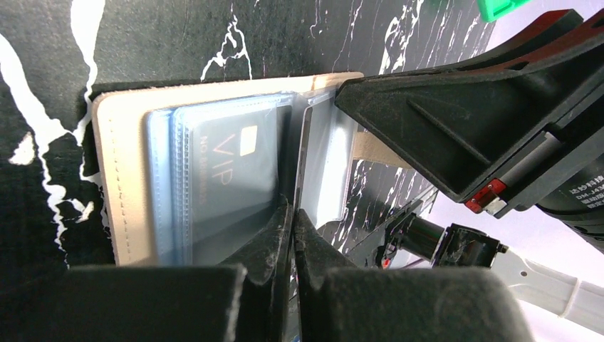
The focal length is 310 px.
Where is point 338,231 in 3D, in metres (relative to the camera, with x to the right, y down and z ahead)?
(0.038, 0.051, 0.276)

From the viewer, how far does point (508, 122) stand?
5.63 inches

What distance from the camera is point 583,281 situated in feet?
1.269

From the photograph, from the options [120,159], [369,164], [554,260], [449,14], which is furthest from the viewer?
[554,260]

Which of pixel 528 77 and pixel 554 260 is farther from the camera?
pixel 554 260

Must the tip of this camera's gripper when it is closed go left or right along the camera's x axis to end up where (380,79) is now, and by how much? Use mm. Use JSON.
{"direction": "right", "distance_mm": 45}

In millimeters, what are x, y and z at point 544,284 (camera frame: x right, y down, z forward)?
(327, 146, 400)

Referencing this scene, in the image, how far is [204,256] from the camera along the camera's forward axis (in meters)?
0.122

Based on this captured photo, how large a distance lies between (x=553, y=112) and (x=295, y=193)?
117mm

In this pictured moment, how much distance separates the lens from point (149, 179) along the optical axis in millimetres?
95

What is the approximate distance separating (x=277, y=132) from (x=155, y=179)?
0.182 feet

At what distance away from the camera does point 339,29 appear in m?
0.161

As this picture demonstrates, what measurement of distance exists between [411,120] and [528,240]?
2.270 ft

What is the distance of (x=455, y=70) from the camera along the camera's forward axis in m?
0.162

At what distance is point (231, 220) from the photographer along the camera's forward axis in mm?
127

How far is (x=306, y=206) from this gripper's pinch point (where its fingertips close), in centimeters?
3.2

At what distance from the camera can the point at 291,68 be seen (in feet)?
0.461

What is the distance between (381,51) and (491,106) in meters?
0.094

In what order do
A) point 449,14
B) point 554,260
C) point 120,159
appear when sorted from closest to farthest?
point 120,159 < point 449,14 < point 554,260

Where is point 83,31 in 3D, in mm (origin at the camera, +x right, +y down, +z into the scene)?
(-51, -34, 72)

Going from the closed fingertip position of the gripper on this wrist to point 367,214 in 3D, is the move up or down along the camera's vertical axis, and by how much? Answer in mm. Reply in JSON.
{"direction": "down", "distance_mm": 27}

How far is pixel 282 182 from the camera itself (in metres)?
0.148

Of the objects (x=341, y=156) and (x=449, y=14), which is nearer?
(x=341, y=156)

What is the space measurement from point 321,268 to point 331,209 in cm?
14.1

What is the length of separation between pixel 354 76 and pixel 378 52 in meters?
0.037

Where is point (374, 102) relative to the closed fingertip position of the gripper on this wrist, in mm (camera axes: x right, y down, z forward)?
(42, -54, 7)

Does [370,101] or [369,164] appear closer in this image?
[370,101]
